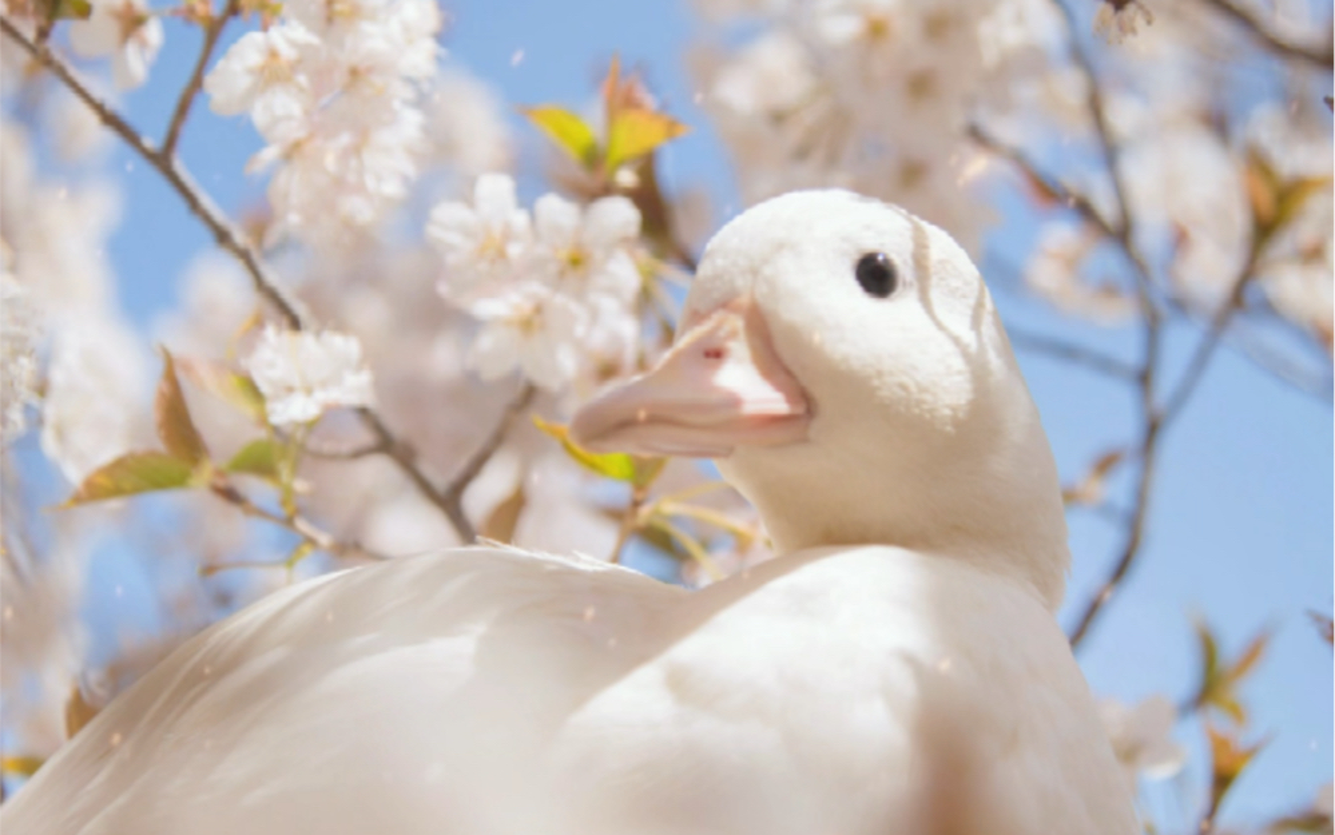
Input: For a two-finger grasp, how wide is the blossom cluster seen at (541, 281)?
Output: 6.0cm
Input: Give the depth of the blossom cluster seen at (541, 281) relative to the camera.
Output: 44.6cm
